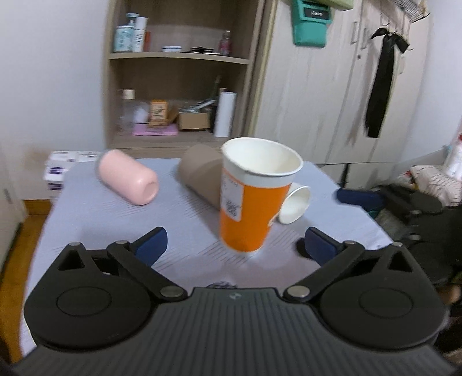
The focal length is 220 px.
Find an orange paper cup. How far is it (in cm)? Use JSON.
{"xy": [271, 178], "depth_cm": 19.5}
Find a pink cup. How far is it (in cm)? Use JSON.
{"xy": [135, 182], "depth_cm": 28.5}
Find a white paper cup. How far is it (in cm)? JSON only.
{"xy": [296, 204], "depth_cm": 34.9}
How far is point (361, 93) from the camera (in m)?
0.751
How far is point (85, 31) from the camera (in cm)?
63.2
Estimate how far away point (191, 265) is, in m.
0.240
